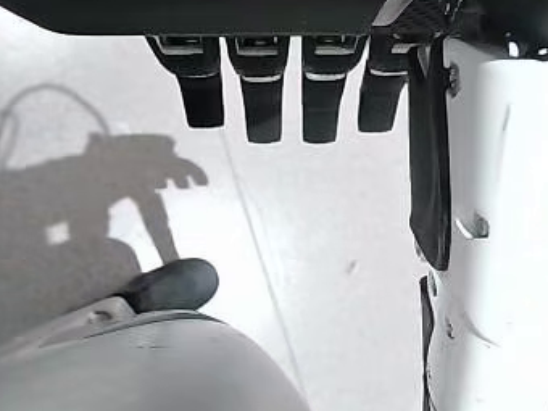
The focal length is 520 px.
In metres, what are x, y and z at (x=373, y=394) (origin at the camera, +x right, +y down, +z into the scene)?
(0.122, 0.229, 0.650)

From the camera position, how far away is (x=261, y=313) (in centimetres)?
62.2

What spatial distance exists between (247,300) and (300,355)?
0.305ft

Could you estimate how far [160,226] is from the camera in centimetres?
59.9

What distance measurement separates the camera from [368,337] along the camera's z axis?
646 millimetres

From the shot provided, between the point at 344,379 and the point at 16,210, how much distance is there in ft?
1.372

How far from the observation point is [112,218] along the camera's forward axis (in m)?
0.589

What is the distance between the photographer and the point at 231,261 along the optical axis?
2.013ft

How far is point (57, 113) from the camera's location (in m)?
0.576

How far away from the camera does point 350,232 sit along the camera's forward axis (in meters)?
0.639

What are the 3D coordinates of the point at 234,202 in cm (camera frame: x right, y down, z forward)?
(-4.5, -0.4, 61.3)

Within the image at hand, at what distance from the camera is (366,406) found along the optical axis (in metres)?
0.649

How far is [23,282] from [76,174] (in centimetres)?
12.6

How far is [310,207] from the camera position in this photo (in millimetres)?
629

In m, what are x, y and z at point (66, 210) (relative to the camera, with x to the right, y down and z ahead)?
(-0.223, 0.005, 0.581)
